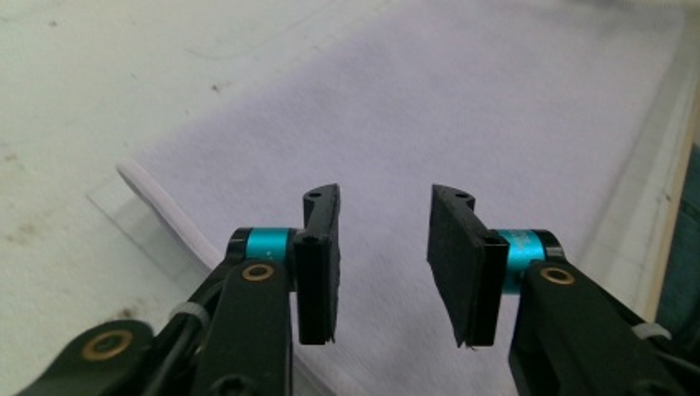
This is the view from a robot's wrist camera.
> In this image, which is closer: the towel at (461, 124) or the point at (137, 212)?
the point at (137, 212)
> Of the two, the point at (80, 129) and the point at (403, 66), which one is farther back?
the point at (403, 66)
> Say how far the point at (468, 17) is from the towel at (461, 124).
about 5.8 in
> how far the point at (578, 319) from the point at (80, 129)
about 9.8 in
